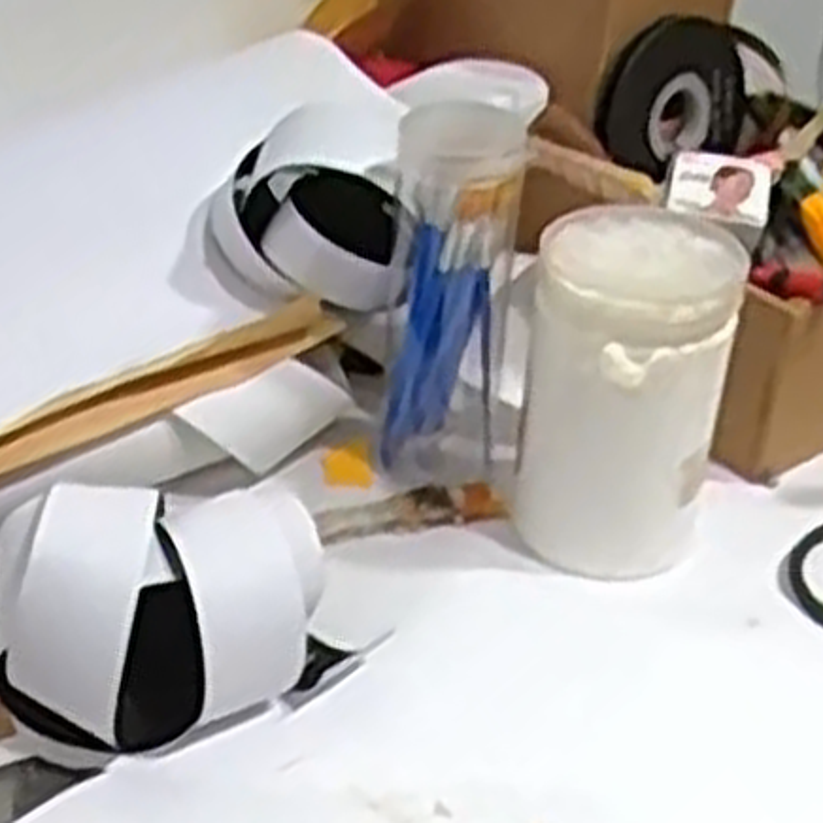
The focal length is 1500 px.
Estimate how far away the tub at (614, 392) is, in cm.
66.1
